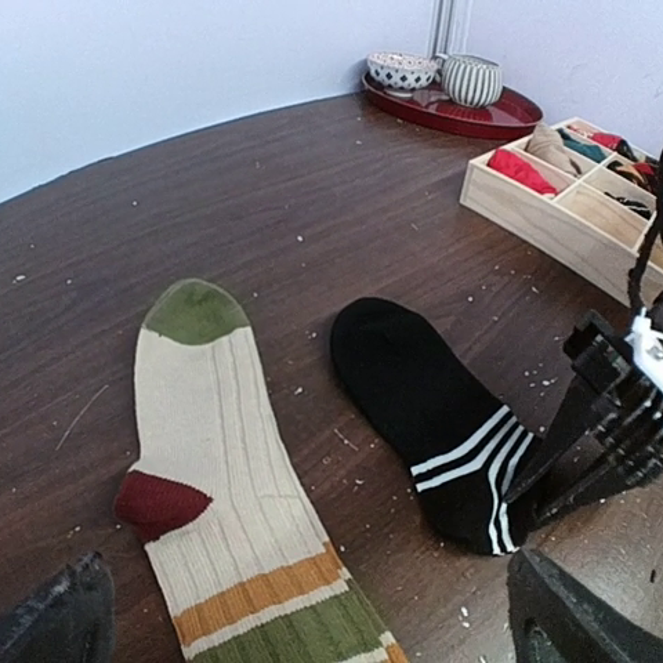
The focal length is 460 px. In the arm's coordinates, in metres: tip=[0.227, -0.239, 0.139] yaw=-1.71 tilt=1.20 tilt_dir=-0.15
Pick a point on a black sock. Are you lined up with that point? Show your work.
Black sock: pixel (462, 442)
Going straight down, the gripper lands at: (303, 644)
Error right in the image ≈ 0.092 m
Error up in the image ≈ 0.111 m
Image right, in the arm's axes = (cos(yaw), sin(yaw)) = (cos(-1.71), sin(-1.71)) = (-0.139, -0.990)
Image up, in the arm's axes = (-sin(yaw), cos(yaw)) = (0.990, -0.139)
Move = error right * image right + error up * image up = 0.092 * (-0.139, -0.990) + 0.111 * (0.990, -0.139) = (0.097, -0.107) m
Target = tip + move = (0.227, -0.239) + (0.097, -0.107) = (0.324, -0.346) m
Distance to move = sqrt(0.097^2 + (-0.107)^2) = 0.144 m
Lined up (within 0.02 m)? 0.144 >= 0.02, so no
